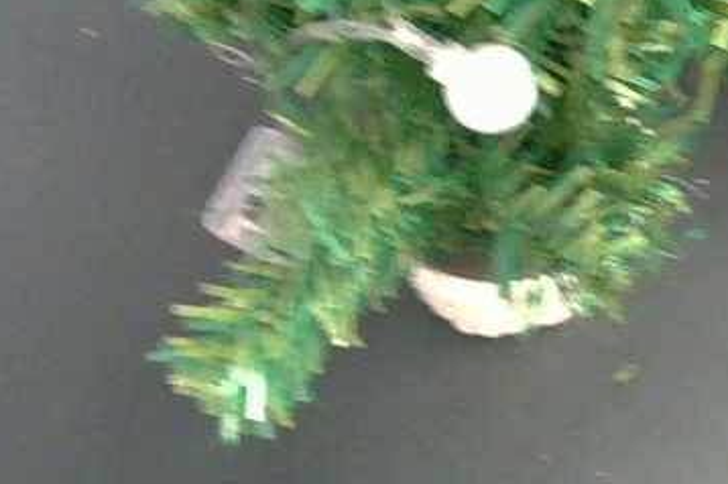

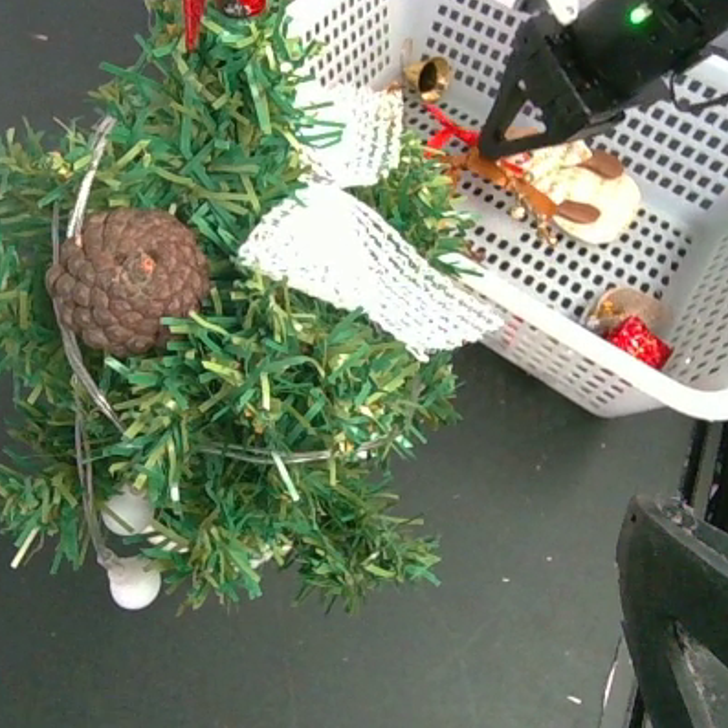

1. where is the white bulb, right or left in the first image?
Right.
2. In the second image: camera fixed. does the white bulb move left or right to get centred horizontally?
Right.
